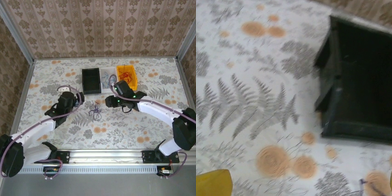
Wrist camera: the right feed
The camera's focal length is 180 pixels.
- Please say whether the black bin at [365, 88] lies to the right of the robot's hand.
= Yes.
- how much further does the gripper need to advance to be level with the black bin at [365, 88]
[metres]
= 0.24
